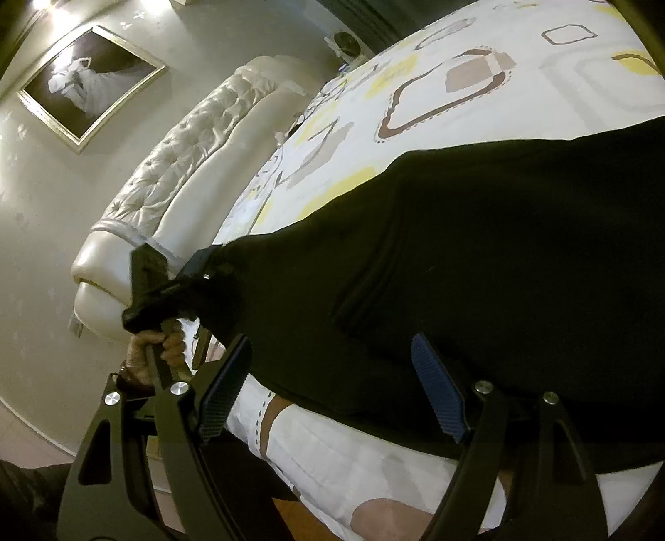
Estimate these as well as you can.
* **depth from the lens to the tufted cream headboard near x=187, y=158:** 101 cm
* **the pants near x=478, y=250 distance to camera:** 14 cm
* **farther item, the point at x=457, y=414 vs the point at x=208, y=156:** the point at x=208, y=156
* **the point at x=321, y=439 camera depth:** 16 cm
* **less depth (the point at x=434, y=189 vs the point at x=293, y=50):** the point at x=434, y=189
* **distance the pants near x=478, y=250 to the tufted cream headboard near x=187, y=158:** 129 cm
